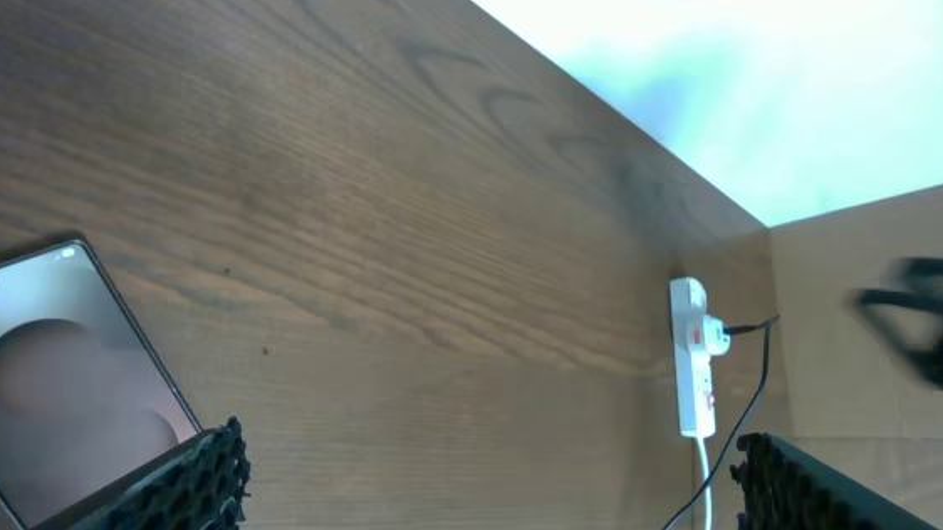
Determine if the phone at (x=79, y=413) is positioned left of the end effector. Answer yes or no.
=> Yes
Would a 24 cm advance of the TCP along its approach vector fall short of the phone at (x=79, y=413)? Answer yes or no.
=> No
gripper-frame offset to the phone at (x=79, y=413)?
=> Left by 20.4 cm; down by 10.2 cm; forward by 13.0 cm
